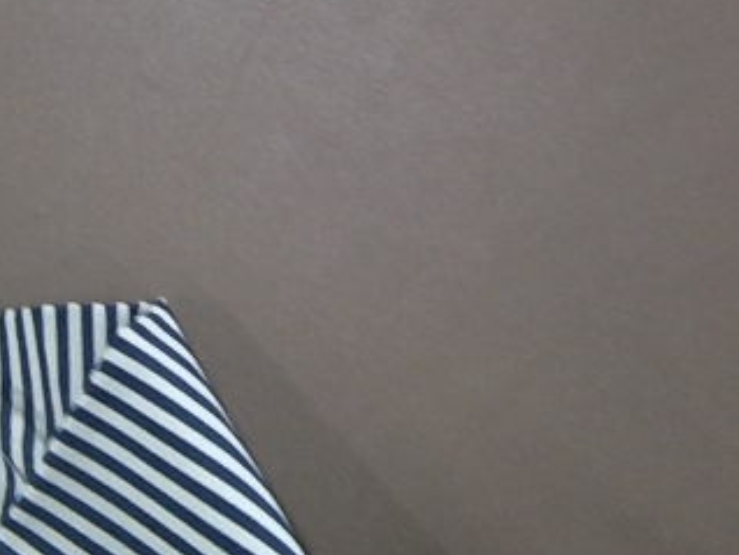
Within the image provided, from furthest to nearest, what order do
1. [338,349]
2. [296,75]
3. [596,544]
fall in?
[296,75] > [338,349] > [596,544]

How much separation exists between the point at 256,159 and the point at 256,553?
0.102 metres

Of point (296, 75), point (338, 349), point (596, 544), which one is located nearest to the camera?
point (596, 544)

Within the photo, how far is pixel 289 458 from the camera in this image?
0.866ft

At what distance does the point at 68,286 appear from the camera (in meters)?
0.285

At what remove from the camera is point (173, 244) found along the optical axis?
0.283 m

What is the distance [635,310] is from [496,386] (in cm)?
3.7

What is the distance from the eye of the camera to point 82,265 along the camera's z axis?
0.286 meters

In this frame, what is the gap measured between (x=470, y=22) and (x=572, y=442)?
11.2 centimetres

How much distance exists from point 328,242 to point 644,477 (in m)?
0.094

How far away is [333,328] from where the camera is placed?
270 millimetres

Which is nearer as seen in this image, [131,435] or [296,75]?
[131,435]

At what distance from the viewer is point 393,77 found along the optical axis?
0.930 feet

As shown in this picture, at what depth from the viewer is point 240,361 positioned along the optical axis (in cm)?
27.2

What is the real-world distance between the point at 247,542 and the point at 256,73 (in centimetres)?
12.4

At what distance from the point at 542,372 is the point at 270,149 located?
92 mm

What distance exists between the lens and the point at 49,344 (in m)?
0.273

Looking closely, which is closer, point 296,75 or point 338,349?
point 338,349

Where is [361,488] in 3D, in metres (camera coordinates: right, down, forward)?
(-0.002, 0.050, 0.259)

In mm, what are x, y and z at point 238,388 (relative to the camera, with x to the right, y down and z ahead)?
(-33, 28, 270)

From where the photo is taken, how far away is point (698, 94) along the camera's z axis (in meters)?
0.268

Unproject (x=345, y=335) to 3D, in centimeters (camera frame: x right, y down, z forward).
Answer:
(-0.6, 1.4, 26.9)

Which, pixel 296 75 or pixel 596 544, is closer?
pixel 596 544
